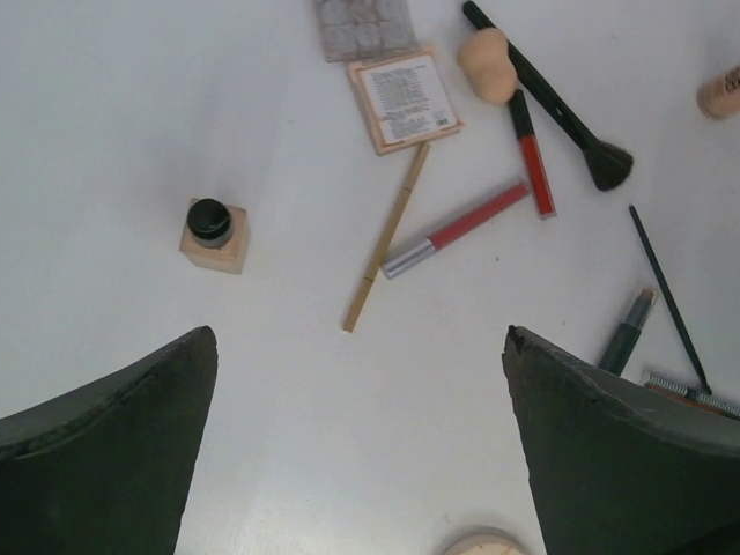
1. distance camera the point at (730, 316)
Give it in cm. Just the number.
42
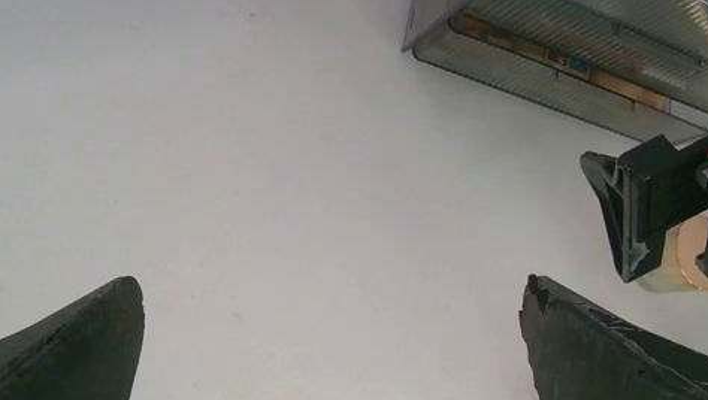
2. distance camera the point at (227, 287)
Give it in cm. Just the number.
38
